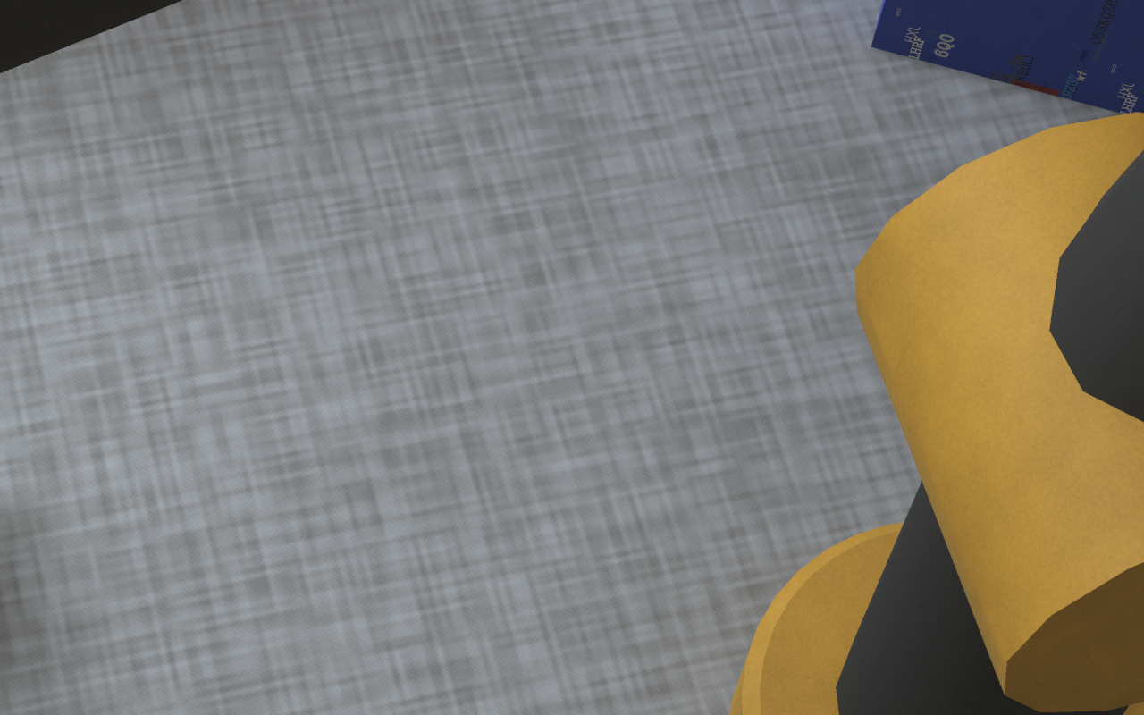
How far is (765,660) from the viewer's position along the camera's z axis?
2.345 feet

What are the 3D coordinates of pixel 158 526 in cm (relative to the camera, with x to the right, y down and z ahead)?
(-11.0, 4.5, 75.6)

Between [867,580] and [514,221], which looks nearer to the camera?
[867,580]

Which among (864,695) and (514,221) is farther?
(514,221)

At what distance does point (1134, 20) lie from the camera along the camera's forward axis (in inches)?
32.26

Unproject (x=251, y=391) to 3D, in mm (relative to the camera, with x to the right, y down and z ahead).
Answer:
(-88, 9, 780)

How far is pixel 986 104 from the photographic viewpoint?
85.4cm

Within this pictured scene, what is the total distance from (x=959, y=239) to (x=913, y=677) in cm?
12.7

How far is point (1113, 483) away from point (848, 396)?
0.868 feet

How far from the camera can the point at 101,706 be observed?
2.392ft

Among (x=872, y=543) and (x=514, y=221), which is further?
(x=514, y=221)

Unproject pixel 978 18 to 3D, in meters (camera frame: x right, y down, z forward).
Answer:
(0.120, -0.100, 0.836)

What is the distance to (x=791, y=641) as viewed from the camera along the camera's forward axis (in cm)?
71.8

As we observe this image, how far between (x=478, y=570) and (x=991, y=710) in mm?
173

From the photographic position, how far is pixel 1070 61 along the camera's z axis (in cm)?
84.2

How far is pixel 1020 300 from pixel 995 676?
0.106 metres

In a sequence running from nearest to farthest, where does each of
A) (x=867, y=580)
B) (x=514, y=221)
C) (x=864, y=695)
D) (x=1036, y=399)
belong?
1. (x=1036, y=399)
2. (x=864, y=695)
3. (x=867, y=580)
4. (x=514, y=221)

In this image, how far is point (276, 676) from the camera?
0.738 m

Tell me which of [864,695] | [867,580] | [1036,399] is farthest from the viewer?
[867,580]

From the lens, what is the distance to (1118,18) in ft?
2.692

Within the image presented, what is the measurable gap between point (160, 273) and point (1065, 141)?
315 millimetres

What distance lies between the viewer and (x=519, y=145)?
830mm

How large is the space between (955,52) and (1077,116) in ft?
0.137
